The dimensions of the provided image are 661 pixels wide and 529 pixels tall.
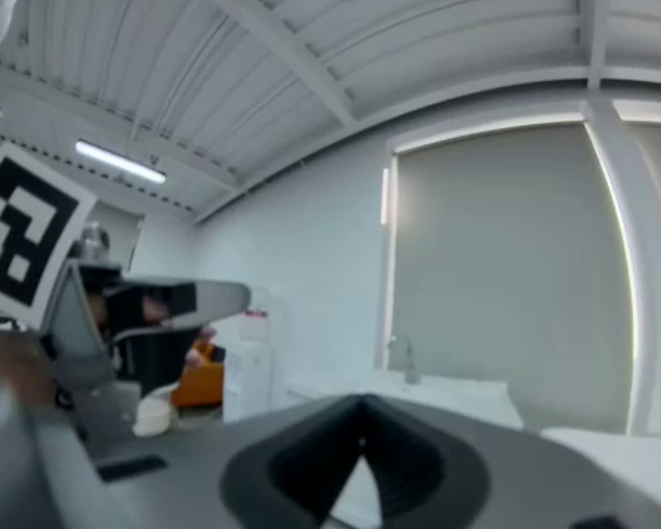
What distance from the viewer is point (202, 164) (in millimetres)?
2647

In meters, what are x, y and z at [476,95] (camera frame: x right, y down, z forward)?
(1.054, -1.342, 1.279)

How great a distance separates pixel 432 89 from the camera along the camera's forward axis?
1331mm

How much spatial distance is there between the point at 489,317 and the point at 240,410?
1.911m

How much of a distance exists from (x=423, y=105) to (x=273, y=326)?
2227 millimetres

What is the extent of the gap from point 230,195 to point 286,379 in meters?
2.739

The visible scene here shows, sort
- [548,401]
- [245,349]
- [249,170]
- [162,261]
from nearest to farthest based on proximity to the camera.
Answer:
[548,401]
[245,349]
[249,170]
[162,261]

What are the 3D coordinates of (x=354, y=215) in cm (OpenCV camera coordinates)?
(17.8, -38.0, 170.8)

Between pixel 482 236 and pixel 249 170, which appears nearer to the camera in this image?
pixel 482 236

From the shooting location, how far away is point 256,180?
9.031 ft

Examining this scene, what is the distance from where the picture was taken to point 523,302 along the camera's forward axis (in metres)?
0.946

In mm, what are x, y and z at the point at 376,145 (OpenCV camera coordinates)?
(368, -1034, 1785)

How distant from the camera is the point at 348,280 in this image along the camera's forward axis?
1566 millimetres

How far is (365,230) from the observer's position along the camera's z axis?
1.592 metres

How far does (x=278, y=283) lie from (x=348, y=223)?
87.8cm

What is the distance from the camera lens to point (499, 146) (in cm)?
124.0

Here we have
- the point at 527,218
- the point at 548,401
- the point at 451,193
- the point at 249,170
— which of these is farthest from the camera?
the point at 249,170

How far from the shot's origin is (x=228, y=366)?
5.619 feet

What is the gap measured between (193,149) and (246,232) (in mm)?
1271

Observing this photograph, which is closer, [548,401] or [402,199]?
[548,401]

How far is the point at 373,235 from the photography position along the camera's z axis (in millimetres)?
1538

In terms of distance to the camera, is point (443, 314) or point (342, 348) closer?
point (443, 314)

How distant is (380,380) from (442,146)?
1.771 metres
